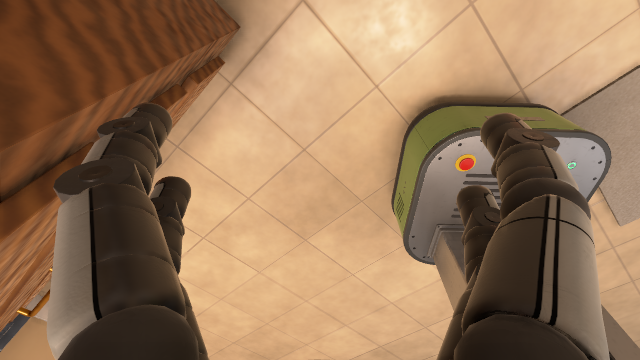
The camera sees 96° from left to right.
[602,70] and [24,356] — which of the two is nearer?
[602,70]

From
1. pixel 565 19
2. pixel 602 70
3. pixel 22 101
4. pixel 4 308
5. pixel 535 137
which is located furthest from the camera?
pixel 602 70

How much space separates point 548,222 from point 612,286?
1.892 m

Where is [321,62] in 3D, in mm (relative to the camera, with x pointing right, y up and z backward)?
(4, 329, -813)

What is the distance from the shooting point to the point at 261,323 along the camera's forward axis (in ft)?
5.123

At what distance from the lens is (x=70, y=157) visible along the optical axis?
0.313 meters

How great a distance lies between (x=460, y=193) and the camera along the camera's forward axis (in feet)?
0.469

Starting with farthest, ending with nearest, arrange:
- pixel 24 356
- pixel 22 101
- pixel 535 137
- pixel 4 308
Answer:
pixel 24 356, pixel 4 308, pixel 22 101, pixel 535 137

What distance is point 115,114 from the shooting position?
1.212 ft

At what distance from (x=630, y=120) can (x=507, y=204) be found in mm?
1211

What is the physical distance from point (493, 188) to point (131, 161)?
0.823 m

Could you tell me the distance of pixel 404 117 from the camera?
90.0 cm

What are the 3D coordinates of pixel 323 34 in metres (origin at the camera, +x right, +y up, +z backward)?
(0.009, 0.387, -0.773)

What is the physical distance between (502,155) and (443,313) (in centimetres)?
164.9

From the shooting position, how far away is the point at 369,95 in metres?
0.863

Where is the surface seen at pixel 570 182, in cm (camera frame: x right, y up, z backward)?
(6.7, -0.1, -7.8)

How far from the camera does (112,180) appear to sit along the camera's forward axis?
7.2 centimetres

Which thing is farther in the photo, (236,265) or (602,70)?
(236,265)

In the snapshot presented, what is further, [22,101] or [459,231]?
[459,231]

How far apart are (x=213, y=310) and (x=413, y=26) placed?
152.7cm

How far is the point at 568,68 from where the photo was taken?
0.812m

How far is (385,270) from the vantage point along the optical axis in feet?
4.279

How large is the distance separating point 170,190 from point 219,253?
48.19 inches
